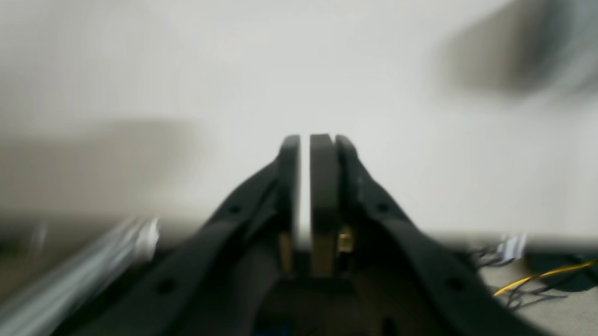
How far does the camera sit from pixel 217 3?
181 millimetres

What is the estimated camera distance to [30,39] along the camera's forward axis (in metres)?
0.226

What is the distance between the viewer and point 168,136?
0.704 ft

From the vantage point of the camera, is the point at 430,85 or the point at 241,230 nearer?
the point at 241,230

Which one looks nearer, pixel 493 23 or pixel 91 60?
pixel 493 23

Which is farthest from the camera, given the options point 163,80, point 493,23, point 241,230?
point 163,80

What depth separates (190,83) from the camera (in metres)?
0.199

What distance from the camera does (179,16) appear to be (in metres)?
0.190

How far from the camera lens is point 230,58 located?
0.614ft

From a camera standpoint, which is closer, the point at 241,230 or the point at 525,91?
the point at 241,230

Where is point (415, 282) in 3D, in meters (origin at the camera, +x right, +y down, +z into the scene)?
(0.023, 0.022, 0.063)

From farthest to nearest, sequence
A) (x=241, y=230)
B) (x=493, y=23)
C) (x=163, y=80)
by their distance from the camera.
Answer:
1. (x=163, y=80)
2. (x=493, y=23)
3. (x=241, y=230)

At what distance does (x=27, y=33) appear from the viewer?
22.5 centimetres

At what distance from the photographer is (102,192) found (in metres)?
0.247

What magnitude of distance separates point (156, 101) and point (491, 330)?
210 millimetres

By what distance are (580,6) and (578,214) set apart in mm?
97

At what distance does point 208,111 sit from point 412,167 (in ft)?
0.400

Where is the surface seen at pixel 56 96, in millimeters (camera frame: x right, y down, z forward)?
(-165, -49, 233)

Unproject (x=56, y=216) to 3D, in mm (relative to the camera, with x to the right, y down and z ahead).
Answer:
(-192, 38, 269)

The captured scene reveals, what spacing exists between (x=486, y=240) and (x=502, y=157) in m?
0.046

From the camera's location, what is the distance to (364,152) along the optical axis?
180 millimetres

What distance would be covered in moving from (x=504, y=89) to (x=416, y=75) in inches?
1.60

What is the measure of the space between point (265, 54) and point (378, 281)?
0.139m
